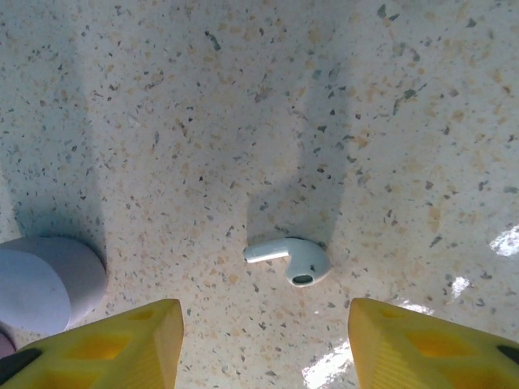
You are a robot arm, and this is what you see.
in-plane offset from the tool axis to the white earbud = Right: 1.5cm / up: 0.6cm
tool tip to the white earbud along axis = 1.6cm
